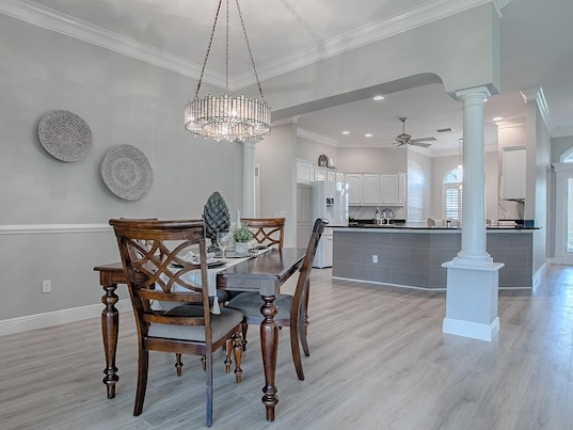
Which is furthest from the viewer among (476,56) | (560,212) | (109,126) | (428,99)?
(560,212)

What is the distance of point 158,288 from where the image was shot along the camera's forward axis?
2.46 metres

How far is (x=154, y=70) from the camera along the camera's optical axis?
4129 millimetres

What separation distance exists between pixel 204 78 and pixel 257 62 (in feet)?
2.41

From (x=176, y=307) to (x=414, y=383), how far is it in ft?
4.96

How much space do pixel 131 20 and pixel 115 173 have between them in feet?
4.84

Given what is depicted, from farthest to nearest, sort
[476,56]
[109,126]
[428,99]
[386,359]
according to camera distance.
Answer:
[428,99]
[109,126]
[476,56]
[386,359]

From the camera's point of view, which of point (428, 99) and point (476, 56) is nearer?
point (476, 56)

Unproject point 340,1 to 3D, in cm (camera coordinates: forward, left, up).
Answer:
(324, -47, 184)

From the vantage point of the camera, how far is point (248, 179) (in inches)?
201

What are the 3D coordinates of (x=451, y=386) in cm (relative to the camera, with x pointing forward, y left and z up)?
(220, -99, -103)

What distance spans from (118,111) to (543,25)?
4345mm

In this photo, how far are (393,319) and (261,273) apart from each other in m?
2.31

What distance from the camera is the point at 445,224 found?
7445 millimetres

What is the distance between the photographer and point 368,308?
4.07 m

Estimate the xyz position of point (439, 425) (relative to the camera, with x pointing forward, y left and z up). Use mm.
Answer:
(1779, -741, -1025)

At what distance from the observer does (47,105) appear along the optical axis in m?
3.30

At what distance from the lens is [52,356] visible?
253 centimetres

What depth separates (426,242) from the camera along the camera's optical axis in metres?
5.25

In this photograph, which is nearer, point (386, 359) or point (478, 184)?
point (386, 359)

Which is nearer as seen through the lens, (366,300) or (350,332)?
(350,332)

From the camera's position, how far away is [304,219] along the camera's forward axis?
7.27 metres

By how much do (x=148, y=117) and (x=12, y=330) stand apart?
2.47 metres
